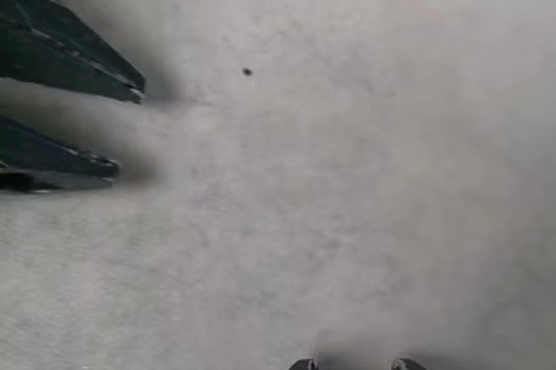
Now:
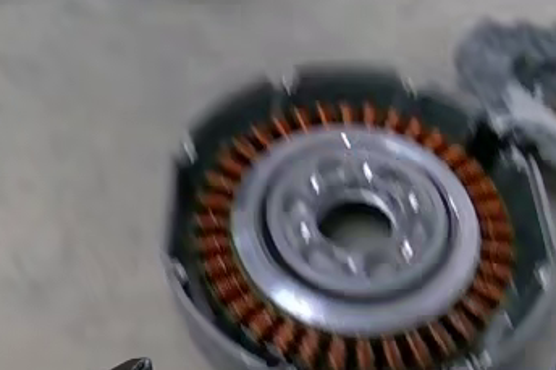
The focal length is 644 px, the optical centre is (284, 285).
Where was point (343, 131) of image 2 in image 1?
out of view
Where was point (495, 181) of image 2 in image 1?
out of view
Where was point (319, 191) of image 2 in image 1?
out of view
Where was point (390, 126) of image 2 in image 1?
out of view
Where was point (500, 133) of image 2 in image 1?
out of view
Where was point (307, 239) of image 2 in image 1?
out of view
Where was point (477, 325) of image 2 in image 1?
out of view
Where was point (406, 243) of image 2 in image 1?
out of view
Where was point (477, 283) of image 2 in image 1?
out of view
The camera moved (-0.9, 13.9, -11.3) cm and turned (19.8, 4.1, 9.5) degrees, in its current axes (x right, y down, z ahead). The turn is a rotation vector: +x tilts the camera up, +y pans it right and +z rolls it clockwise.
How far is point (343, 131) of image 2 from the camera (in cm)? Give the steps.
Same point in image 1: out of view, so can't triangulate
Estimated depth ≈ 16.4 cm
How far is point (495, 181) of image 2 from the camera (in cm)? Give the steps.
Same point in image 1: out of view, so can't triangulate
Estimated depth ≈ 16.4 cm
